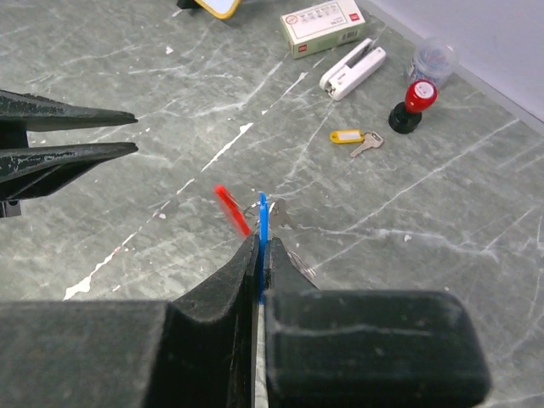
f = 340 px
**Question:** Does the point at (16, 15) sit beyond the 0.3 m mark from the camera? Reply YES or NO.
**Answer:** YES

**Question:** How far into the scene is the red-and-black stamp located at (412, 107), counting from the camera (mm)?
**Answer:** 420 mm

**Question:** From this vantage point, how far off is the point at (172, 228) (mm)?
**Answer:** 427 mm

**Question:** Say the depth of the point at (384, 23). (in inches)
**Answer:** 20.8 in

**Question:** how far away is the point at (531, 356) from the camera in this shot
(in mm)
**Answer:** 390 mm

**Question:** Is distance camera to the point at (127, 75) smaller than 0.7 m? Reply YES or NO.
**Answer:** YES

